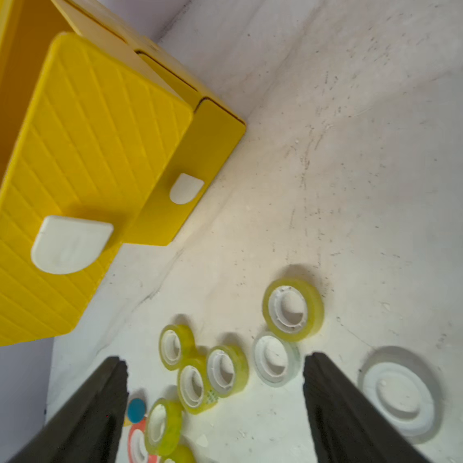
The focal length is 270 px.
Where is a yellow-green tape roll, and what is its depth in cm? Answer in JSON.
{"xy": [291, 297], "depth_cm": 24.9}
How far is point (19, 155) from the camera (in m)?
0.114
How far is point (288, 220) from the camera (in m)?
0.263
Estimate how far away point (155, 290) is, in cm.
39.0
